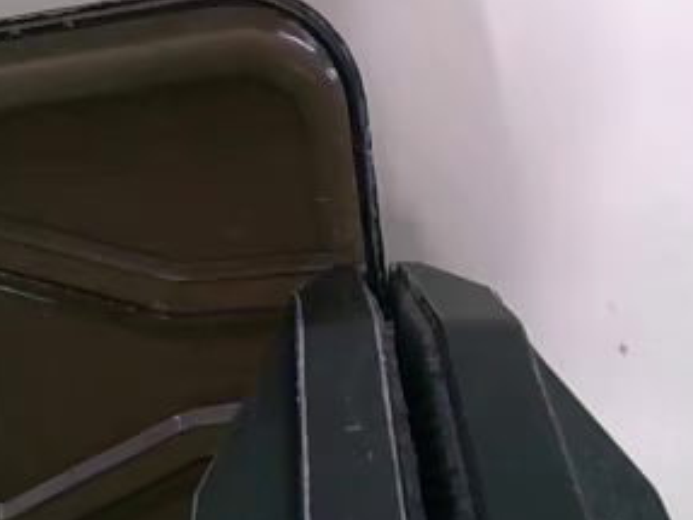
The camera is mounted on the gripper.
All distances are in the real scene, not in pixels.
The direct distance between the spot at pixel column 179, row 276 and the spot at pixel column 517, row 518 works out to 52 mm.
The spot at pixel column 629, row 501 sits 66 mm from the camera.
As the crow flies, the spot at pixel column 629, row 501 to the spot at pixel column 689, row 293 is 53 mm.
The spot at pixel column 597, row 482 sits 67 mm from the camera.
